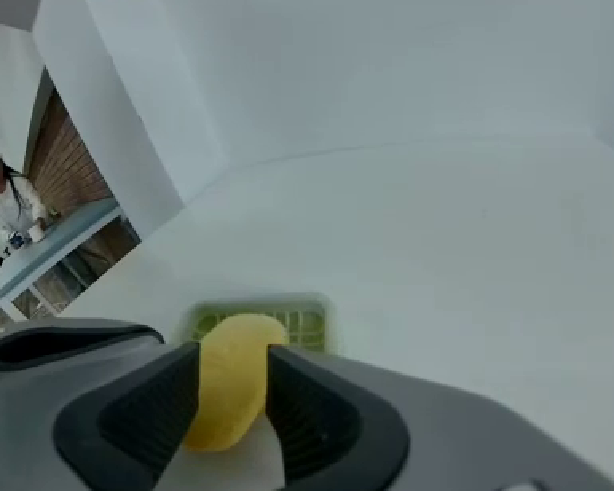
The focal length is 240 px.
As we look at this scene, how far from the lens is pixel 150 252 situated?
0.34 metres

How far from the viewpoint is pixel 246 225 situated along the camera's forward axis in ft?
1.13

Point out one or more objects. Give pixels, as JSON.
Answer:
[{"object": "dish", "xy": [303, 324]}, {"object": "soap", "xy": [230, 391]}]

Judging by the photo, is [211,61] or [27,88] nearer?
[211,61]

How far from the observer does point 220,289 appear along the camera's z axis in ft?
0.81

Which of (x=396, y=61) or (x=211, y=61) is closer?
(x=396, y=61)

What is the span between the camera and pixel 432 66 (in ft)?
1.10

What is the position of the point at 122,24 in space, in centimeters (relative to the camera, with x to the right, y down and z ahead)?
(-34.0, -45.9, 27.6)

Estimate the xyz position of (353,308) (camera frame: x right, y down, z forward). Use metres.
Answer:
(0.038, 0.050, 0.199)

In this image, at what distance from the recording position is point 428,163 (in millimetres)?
363

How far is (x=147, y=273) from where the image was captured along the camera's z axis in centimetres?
29.6

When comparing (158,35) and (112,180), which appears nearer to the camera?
(158,35)

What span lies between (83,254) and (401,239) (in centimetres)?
268.2

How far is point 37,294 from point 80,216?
3.744 ft

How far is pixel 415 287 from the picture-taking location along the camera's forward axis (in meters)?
0.20

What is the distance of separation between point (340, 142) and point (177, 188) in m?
0.36

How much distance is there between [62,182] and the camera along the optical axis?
1292 millimetres

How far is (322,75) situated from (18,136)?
234.5 centimetres
